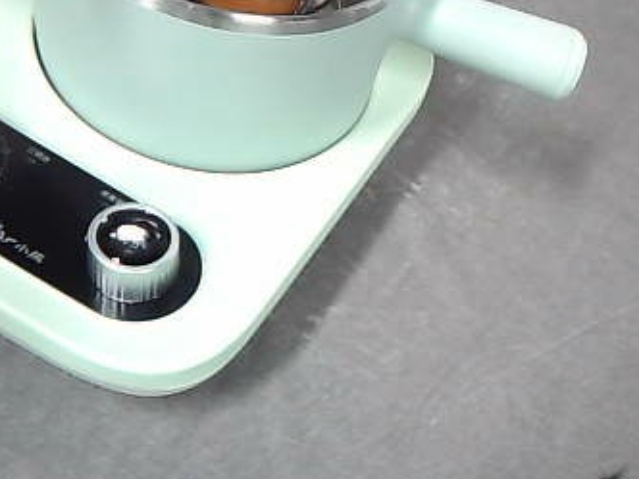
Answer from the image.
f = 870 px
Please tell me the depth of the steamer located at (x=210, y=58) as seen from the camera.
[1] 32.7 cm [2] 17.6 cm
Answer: [1]
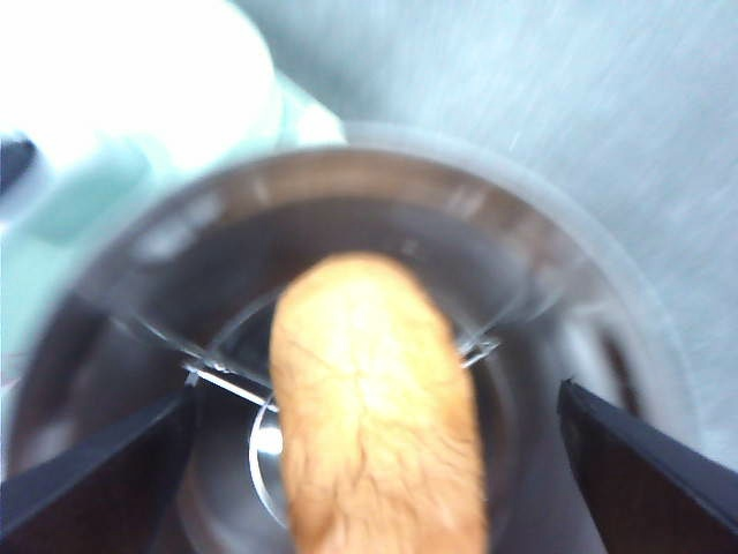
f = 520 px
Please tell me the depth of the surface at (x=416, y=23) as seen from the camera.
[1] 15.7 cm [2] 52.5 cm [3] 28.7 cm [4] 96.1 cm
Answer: [3]
